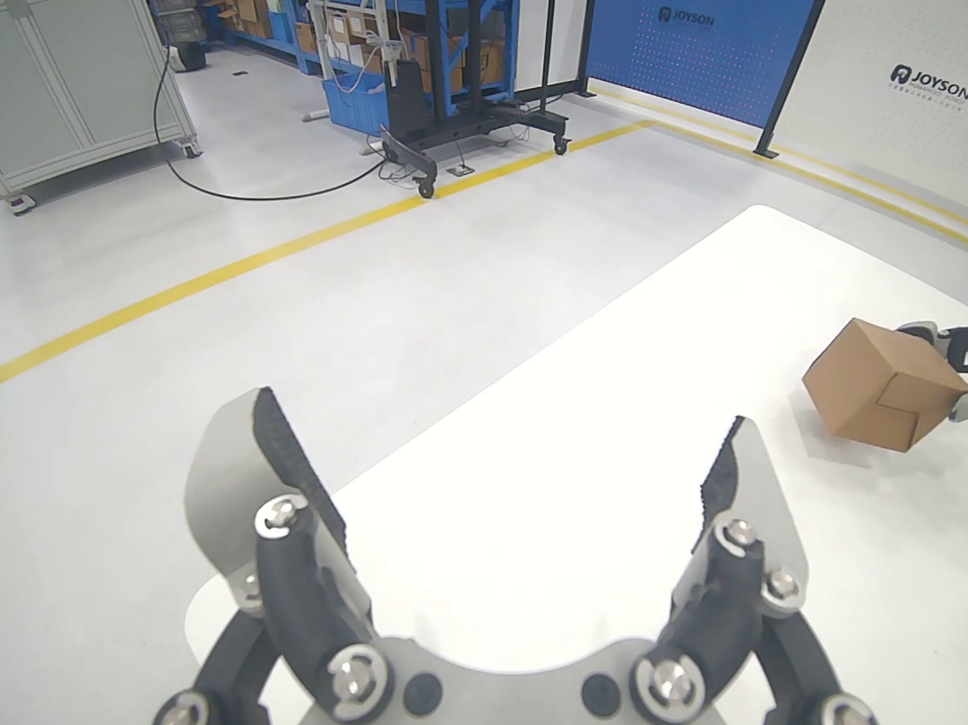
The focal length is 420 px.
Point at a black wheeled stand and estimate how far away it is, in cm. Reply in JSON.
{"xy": [405, 139], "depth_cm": 199.4}
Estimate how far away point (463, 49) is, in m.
2.30
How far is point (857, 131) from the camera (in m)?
2.33
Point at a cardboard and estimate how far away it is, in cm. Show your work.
Pixel: (878, 385)
Edge pixels: (830, 344), (928, 432)
Size in pixels = sqrt((928 - 830)^2 + (432 - 344)^2) = 132 px
Actual size ≈ 11.2 cm
Depth = focal length * actual size / size in pixels = 420 * 11.2 / 132 = 35.6 cm
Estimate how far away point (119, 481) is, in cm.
95.2
